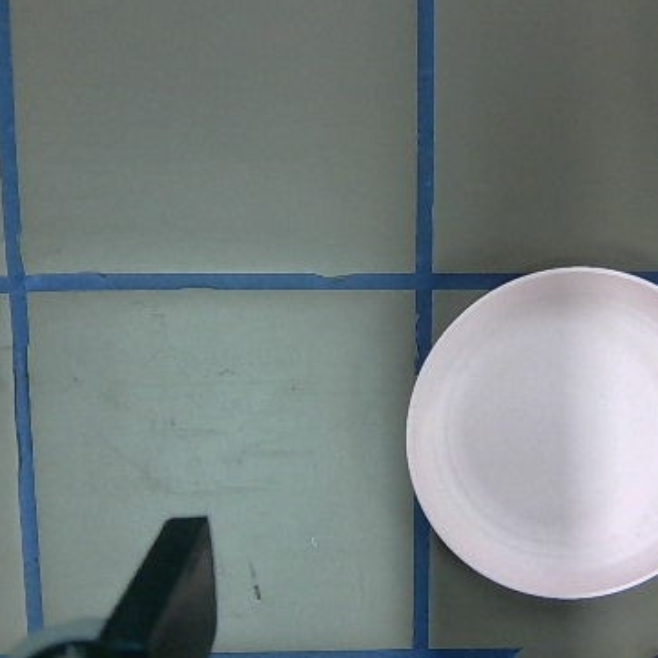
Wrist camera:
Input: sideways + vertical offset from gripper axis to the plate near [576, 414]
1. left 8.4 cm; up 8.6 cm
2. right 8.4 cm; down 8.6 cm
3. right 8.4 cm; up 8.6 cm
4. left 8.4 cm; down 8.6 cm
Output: 2
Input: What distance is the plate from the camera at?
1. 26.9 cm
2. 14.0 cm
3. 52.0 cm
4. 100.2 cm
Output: 3
